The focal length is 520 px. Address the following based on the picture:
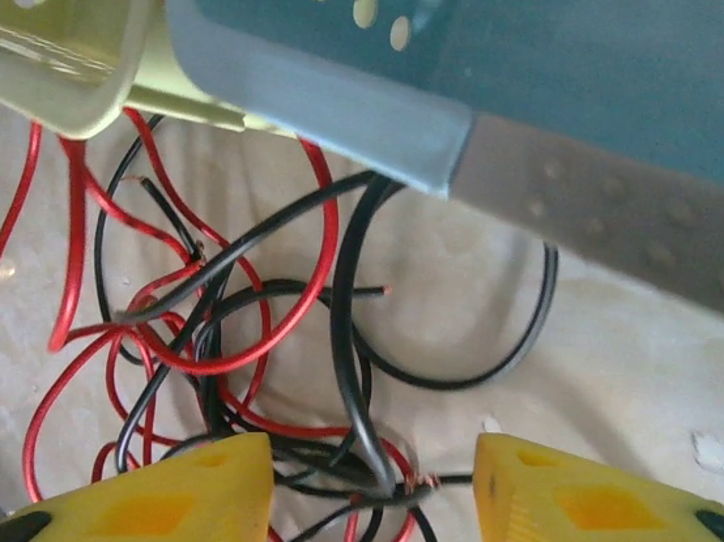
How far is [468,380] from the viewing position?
14.8 centimetres

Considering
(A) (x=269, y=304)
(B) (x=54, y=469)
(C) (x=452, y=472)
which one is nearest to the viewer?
(C) (x=452, y=472)

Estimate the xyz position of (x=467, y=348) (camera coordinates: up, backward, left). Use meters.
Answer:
(-0.022, -0.149, -0.031)

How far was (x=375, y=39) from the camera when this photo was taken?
12.6 centimetres

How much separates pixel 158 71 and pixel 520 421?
0.123 metres

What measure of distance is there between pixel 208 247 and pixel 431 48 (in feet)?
0.383

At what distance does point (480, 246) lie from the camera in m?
0.146

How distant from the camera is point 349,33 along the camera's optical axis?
119mm

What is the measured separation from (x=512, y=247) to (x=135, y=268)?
17.3 cm

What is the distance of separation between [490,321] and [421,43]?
0.080 m

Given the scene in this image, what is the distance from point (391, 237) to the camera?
162 mm

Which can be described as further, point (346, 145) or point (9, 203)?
point (9, 203)

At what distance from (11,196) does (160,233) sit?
6.04 inches

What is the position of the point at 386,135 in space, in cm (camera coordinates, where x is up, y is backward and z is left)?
(1.7, -6.5, -0.3)

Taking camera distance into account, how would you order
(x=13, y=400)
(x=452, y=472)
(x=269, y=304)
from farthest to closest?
(x=13, y=400)
(x=269, y=304)
(x=452, y=472)

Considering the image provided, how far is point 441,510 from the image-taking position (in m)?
0.154

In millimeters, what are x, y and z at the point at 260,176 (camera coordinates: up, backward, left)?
(35, -192, 38)

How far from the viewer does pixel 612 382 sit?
0.419 ft

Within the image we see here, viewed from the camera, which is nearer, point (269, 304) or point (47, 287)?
point (269, 304)

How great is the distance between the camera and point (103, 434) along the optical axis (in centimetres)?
25.2

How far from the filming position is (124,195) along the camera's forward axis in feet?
0.784

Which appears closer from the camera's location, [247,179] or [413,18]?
[413,18]

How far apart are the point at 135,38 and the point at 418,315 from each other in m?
0.103
